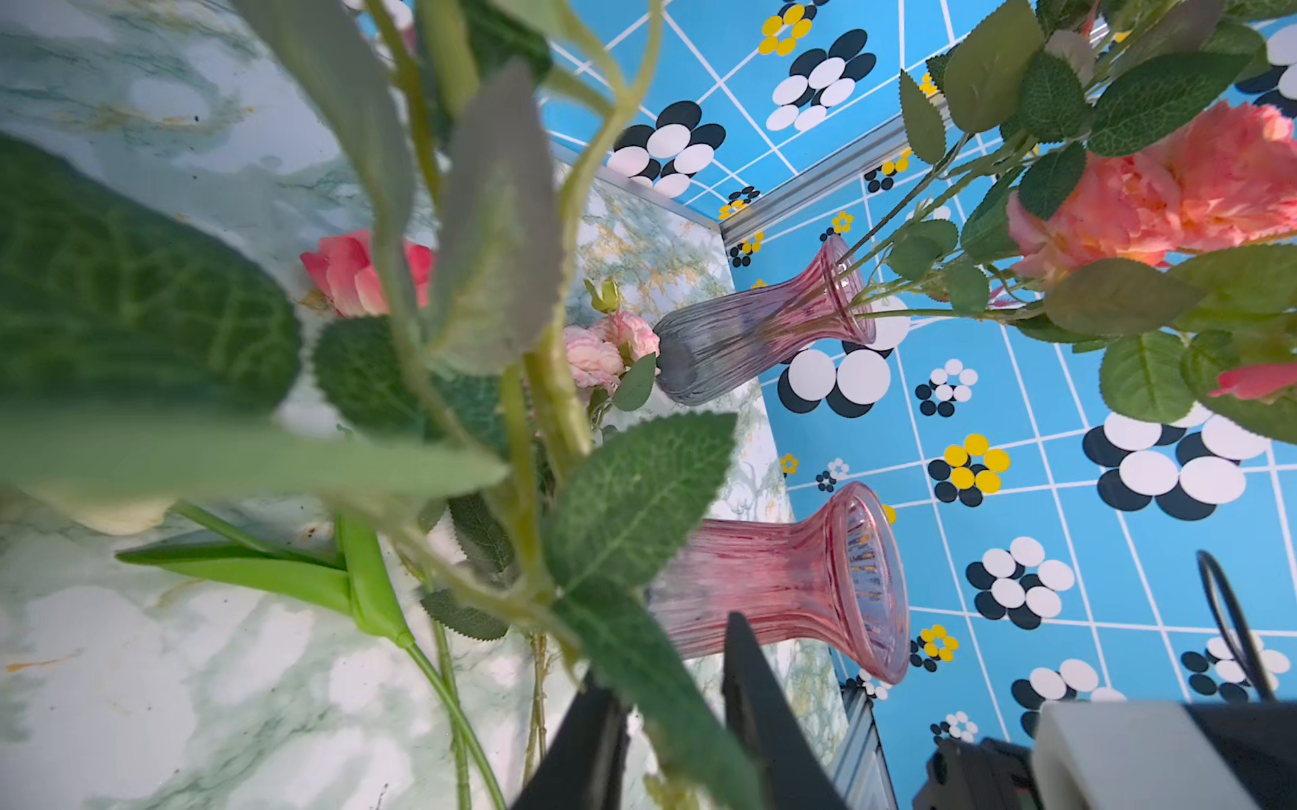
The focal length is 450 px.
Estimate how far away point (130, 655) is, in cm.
18.2
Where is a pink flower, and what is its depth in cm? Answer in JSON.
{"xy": [596, 366], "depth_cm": 35.8}
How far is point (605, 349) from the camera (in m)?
0.364
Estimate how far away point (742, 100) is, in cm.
53.7
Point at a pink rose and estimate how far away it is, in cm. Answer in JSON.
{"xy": [623, 327], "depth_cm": 40.3}
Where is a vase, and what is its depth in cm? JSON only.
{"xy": [812, 578], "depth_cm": 24.6}
